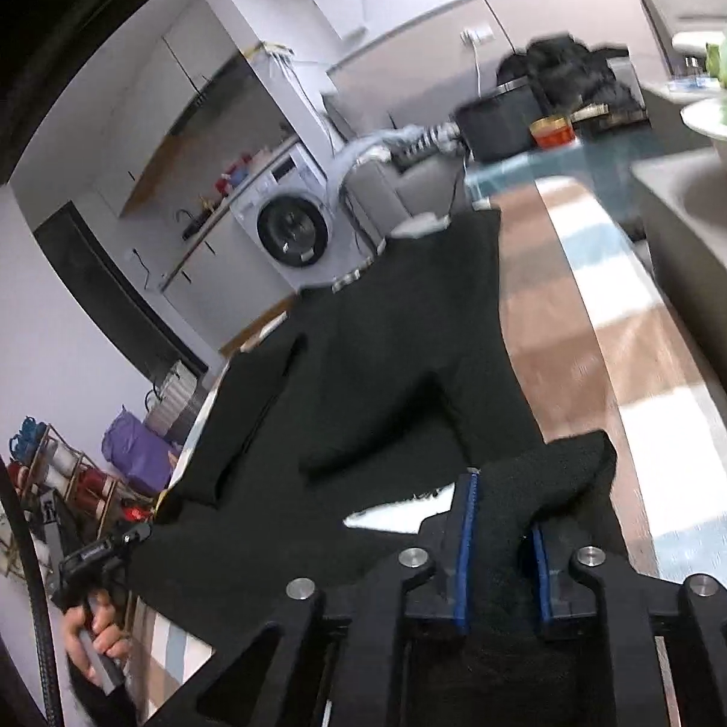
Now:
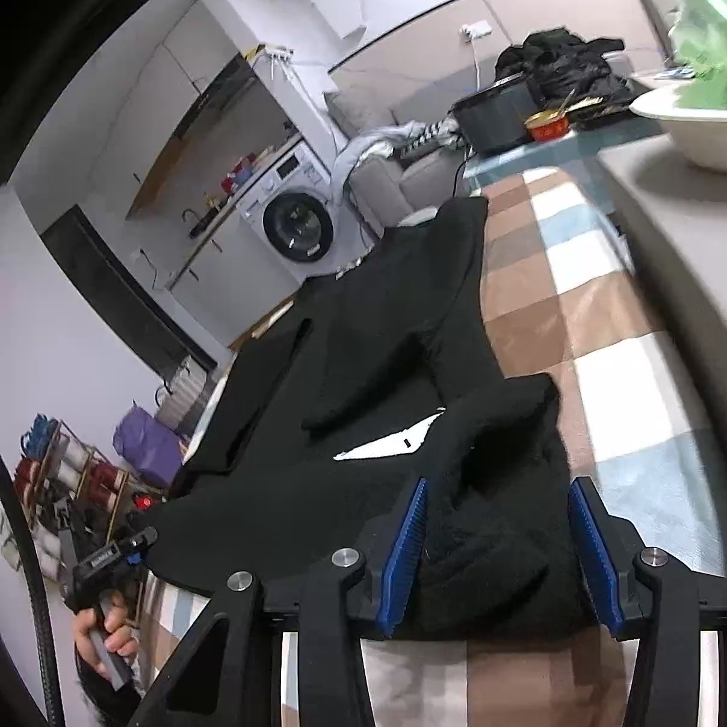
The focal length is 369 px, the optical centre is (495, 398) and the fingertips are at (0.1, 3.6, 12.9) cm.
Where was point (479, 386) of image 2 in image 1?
[524, 446]
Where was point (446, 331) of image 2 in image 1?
[467, 366]
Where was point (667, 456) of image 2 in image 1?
out of view
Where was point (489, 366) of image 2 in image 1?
[520, 411]
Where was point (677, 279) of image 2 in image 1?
out of view
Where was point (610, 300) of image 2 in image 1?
[655, 338]
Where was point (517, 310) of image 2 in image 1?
[545, 343]
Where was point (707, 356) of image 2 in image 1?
out of view
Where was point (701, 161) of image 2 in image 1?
out of view
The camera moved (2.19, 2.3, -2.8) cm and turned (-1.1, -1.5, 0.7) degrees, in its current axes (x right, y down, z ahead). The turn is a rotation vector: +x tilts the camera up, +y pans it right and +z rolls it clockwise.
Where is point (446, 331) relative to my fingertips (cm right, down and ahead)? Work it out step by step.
Same point in image 1: (467, 366)
Lens distortion: small
Corrected for the turn = (467, 366) rotated by (1.1, 1.5, -0.7) degrees = (476, 359)
Shift in x = 476 - 446 = 30 px
Pixels from centre = 476 - 495 = -19 px
Depth = (focal length * move right - pixels from centre * move ahead) / shift = (369 * 2.19 - (-19) * (-2.8)) / 30 = (808.11 - 53.2) / 30 = 754.91 / 30 = 25.2 cm
Right of the camera = (x - centre x) * depth / focal length = (446 - 495) * 25.2 / 369 = -3.3 cm
Down from the camera = (y - centre y) * depth / focal length = (331 - 398) * 25.2 / 369 = -4.6 cm
Offset = (right, down, depth) - fingertips = (-3.3, -4.6, 25.2) - (0.1, 3.6, 12.9) = (-3.4, -8.2, 12.3) cm
Between the fingers? no
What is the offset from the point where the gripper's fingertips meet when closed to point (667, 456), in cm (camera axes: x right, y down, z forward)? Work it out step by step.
Same point in image 1: out of view, so can't triangulate
Depth by eye ≈ 14.3 cm
Right of the camera ≈ 7.3 cm
Down from the camera ≈ 2.4 cm
Offset = (right, down, depth) - fingertips = (7.3, 2.4, 14.3) - (0.1, 3.6, 12.9) = (7.2, -1.2, 1.4) cm
Between the fingers? no
